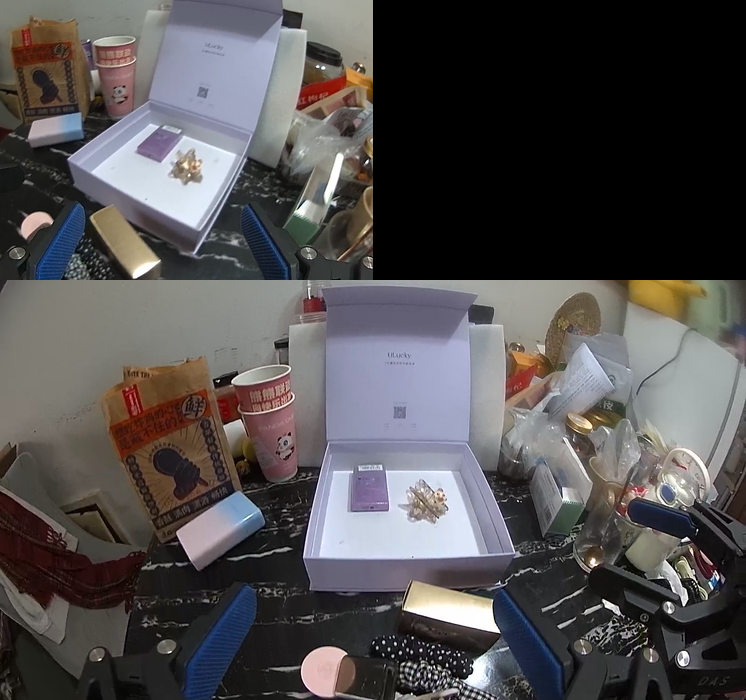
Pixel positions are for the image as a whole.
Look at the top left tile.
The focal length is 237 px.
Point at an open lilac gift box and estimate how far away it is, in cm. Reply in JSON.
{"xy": [87, 172], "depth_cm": 32.6}
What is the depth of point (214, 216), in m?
0.33
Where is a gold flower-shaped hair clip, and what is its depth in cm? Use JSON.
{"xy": [186, 171], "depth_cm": 38.2}
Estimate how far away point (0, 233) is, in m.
0.28
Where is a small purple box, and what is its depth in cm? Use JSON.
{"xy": [158, 143], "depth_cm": 44.3}
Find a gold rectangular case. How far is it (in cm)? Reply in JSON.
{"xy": [125, 245], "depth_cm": 24.7}
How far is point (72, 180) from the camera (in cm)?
38.8
